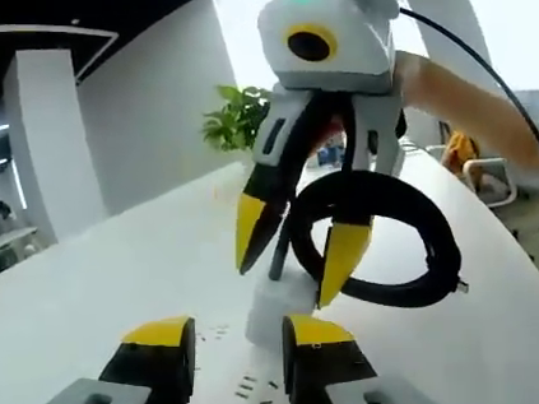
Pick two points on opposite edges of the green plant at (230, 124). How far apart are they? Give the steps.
Actual size ≈ 26.4 cm
Edges: (220, 150), (247, 86)
Size in the image = √((247 − 220)² + (150 − 86)²) = 69 px
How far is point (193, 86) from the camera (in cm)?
255.8
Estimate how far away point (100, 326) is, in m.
0.275
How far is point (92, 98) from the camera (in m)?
3.257
